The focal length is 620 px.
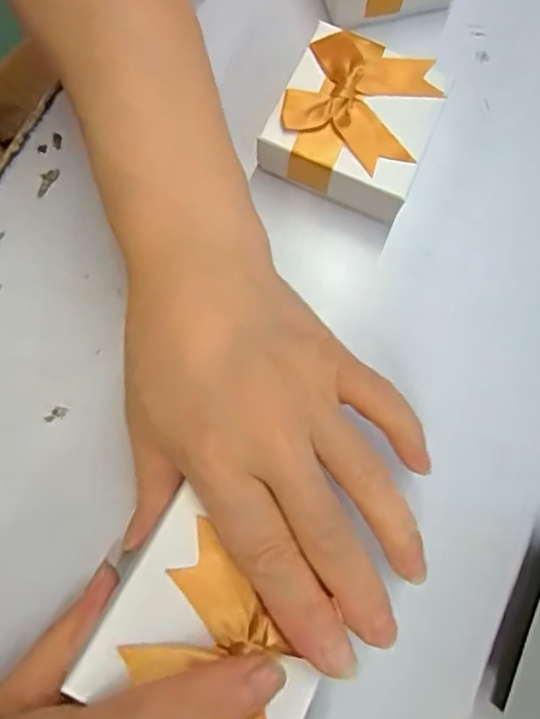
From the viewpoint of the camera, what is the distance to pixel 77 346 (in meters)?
0.281

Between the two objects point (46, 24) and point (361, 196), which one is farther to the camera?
point (361, 196)

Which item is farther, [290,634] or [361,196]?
[361,196]

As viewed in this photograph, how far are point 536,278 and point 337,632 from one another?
6.81 inches

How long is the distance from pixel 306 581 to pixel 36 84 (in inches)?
26.86

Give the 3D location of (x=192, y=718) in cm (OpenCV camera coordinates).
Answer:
(-2.1, 9.5, 20.1)

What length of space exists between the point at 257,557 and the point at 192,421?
46mm

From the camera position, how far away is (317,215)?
0.290m

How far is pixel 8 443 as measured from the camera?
10.89 inches

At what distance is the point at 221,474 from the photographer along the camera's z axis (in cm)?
21.7

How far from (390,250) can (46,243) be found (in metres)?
0.162

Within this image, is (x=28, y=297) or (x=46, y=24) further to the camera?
(x=28, y=297)

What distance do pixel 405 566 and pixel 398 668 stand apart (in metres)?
0.060

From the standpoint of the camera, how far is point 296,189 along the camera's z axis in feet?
0.949

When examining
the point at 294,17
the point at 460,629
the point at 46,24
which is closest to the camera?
the point at 46,24

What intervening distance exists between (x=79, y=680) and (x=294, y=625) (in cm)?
6.6

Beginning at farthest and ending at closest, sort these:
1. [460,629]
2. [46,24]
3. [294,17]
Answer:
[294,17], [460,629], [46,24]

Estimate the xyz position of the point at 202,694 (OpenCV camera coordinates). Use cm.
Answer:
(-1.8, 9.0, 20.3)

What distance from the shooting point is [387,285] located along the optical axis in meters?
0.294

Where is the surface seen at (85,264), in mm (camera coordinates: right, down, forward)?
(-85, -46, 287)

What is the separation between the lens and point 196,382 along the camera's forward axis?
0.711 feet

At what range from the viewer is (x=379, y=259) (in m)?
0.293

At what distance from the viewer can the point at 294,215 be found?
0.950 feet
